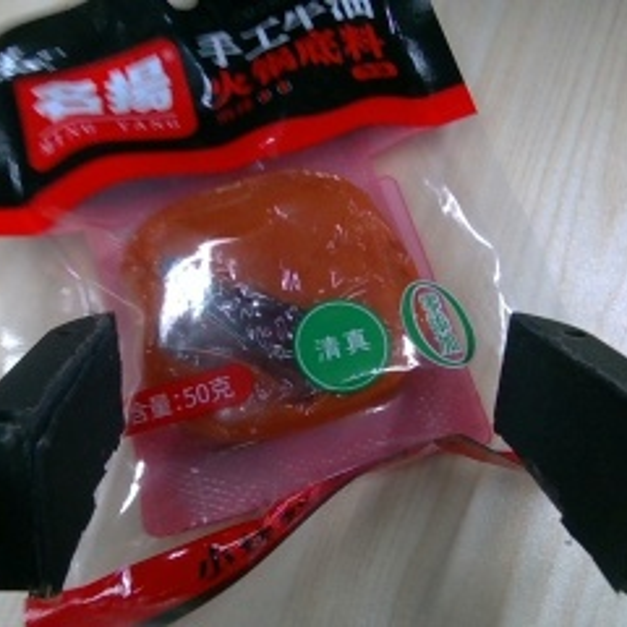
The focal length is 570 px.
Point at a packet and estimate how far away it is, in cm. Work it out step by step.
Position in the image: (186, 129)
Opposite edges: (10, 322), (495, 268)
Size in pixels = sqrt((495 - 10)^2 + (322 - 268)^2) = 488 px
Physical size: about 11.6 cm
Depth = focal length * physical size / size in pixels = 570 * 11.6 / 488 = 13.5 cm
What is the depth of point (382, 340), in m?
0.102
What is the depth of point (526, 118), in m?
0.138
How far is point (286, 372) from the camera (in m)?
0.103
